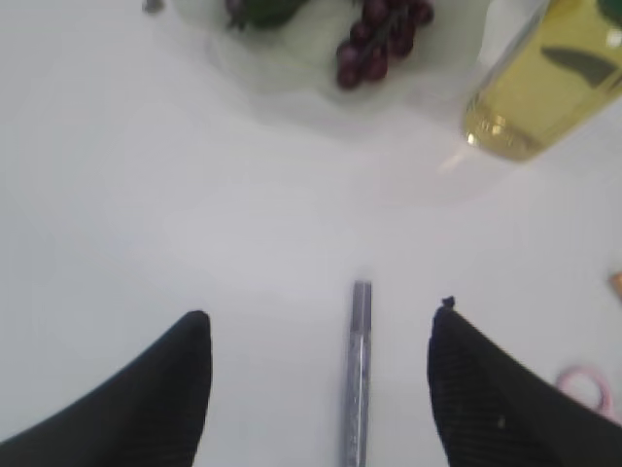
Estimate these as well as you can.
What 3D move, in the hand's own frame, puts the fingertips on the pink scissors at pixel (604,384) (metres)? Move the gripper 0.178 metres to the right, 0.128 metres down and 0.144 metres forward.
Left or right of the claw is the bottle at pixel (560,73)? I'm going with right.
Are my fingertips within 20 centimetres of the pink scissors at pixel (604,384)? no
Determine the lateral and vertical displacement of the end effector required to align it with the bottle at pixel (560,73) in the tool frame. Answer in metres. In the gripper's own frame, pointing the fingers straight at the bottle at pixel (560,73) calls for a shift of 0.122 metres to the right and 0.056 metres up.
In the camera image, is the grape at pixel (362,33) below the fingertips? No.
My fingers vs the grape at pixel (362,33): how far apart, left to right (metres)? Maybe 0.031 metres to the right.
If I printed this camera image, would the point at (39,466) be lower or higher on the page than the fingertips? In the camera image, the point at (39,466) appears lower than the fingertips.
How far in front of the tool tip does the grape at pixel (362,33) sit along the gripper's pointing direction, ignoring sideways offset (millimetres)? 257 millimetres or so.
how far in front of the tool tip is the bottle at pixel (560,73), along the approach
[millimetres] 156 millimetres.
